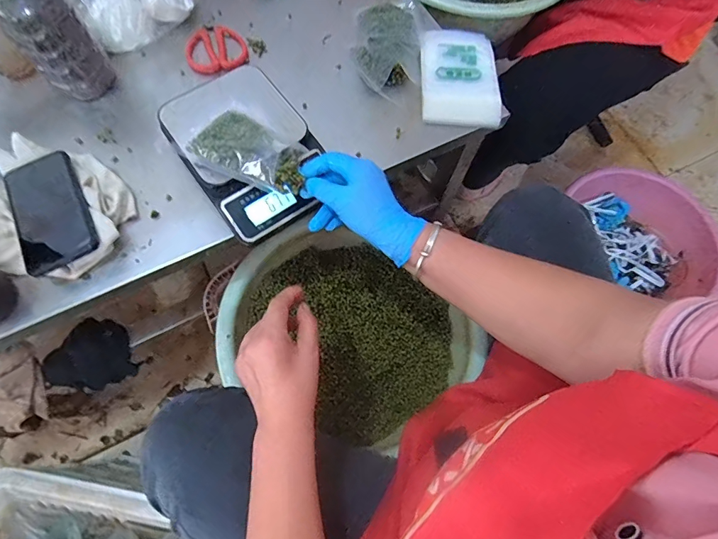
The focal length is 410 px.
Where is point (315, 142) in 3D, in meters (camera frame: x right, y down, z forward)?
(-0.057, -0.165, 0.527)

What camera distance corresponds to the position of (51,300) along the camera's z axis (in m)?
0.476

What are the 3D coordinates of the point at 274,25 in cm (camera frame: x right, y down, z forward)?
(-13.5, -38.7, 64.5)

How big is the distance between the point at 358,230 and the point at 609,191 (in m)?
0.876

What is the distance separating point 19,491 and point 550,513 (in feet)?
2.131

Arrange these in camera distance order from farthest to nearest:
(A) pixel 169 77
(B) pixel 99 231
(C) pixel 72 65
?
(A) pixel 169 77 → (C) pixel 72 65 → (B) pixel 99 231

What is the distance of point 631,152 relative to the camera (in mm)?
1163

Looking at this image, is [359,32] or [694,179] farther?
[694,179]

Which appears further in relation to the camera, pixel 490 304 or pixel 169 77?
pixel 169 77

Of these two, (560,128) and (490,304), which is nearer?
(490,304)

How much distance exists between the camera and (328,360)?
1.997 ft

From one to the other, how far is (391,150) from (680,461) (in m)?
0.468

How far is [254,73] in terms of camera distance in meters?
0.536

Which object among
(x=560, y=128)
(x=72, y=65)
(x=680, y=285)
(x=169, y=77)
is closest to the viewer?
(x=72, y=65)

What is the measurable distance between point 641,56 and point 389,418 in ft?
2.717

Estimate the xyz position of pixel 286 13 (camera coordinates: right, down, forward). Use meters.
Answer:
(-0.116, -0.414, 0.656)

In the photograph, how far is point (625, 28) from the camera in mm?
689

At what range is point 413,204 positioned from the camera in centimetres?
105.1

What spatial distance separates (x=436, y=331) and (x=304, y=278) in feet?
0.765

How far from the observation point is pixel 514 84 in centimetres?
98.3

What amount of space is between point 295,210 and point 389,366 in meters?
0.284

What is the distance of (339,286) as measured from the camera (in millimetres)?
671

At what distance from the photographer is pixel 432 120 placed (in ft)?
1.883
